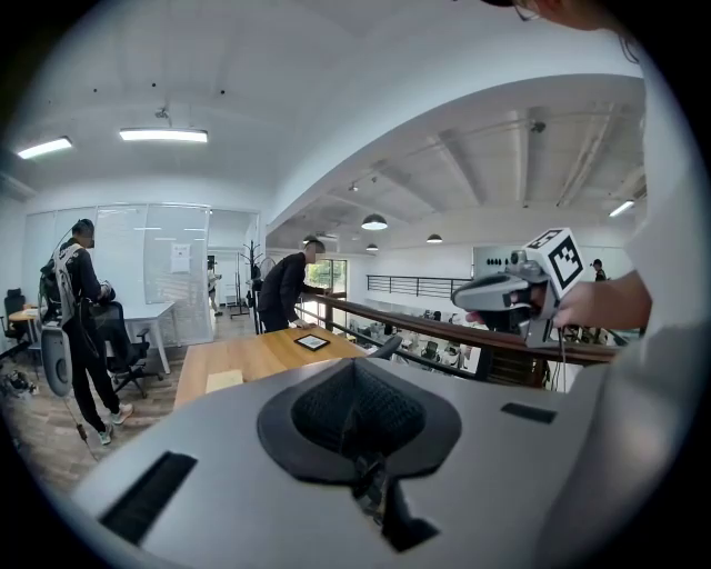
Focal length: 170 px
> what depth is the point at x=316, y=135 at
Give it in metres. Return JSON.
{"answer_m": 1.50}
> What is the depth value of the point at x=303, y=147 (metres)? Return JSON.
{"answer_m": 1.73}
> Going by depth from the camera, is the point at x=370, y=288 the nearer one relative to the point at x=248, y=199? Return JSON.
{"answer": false}
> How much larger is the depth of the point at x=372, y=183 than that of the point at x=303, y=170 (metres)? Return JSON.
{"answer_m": 2.32}
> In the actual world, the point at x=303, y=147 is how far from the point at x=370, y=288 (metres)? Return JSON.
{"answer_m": 7.21}
